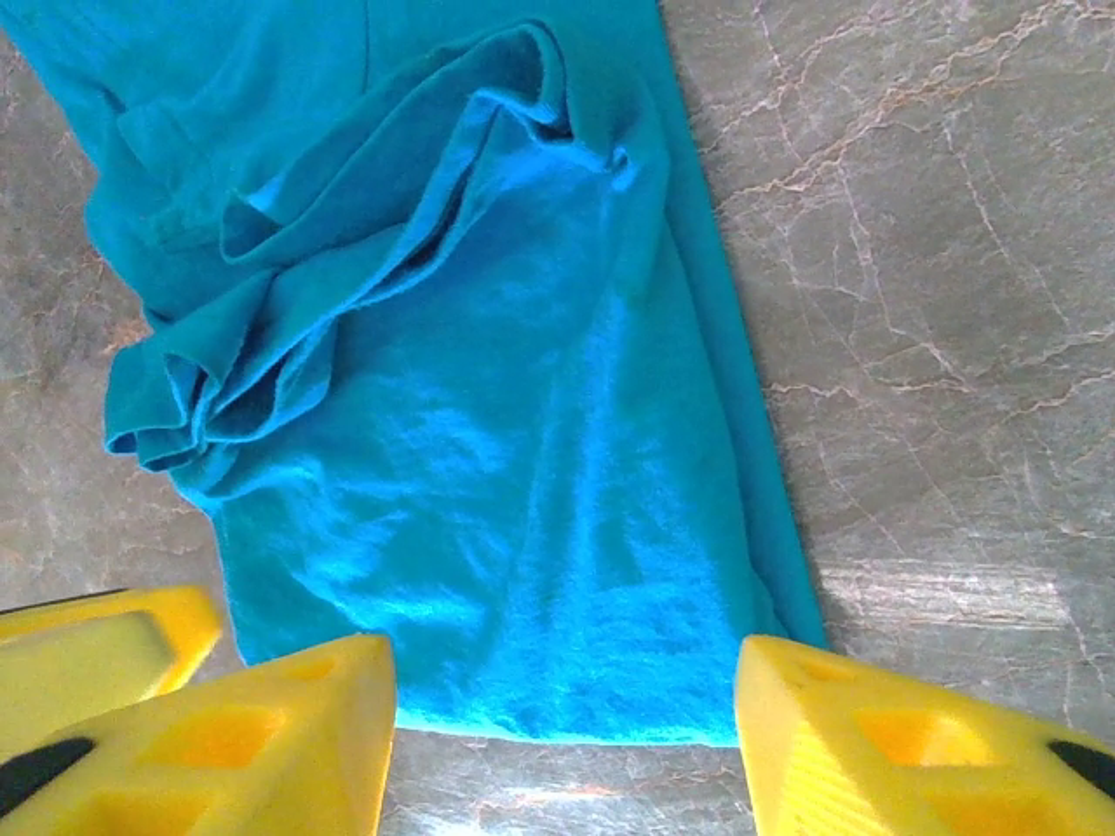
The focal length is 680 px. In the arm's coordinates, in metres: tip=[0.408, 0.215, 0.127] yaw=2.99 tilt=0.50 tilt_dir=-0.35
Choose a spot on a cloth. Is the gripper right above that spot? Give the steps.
Cloth: pixel (443, 373)
Where the gripper would land: (739, 441)
Offset right in the image: about -0.082 m
Offset up in the image: about 0.008 m
Image right, in the arm's axes = (cos(yaw), sin(yaw)) = (cos(2.99), sin(2.99)) = (-0.989, 0.151)
Image up, in the arm's axes = (-sin(yaw), cos(yaw)) = (-0.151, -0.989)
Move = offset right * image right + offset up * image up = -0.082 * (-0.989, 0.151) + 0.008 * (-0.151, -0.989) = (0.080, -0.020) m
Target = tip + move = (0.408, 0.215) + (0.080, -0.020) = (0.488, 0.195) m
Distance to move = sqrt(0.080^2 + (-0.020)^2) = 0.082 m
Lined up (within 0.02 m)? 0.082 >= 0.02, so no
